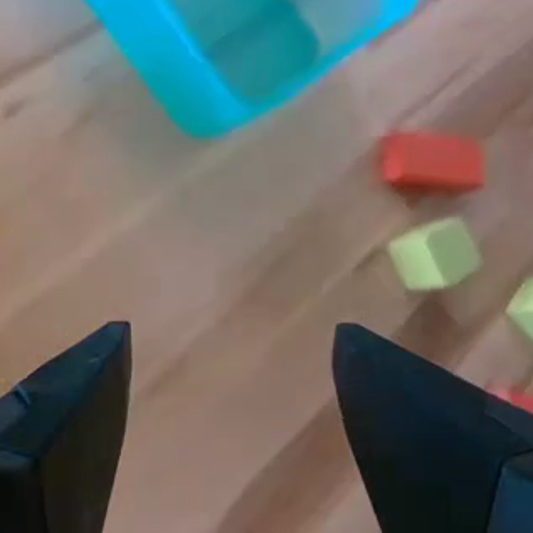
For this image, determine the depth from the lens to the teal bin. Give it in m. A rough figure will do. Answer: Roughly 0.30 m
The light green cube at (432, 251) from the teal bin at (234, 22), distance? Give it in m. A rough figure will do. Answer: Roughly 0.16 m
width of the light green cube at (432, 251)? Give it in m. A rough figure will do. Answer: Roughly 0.04 m
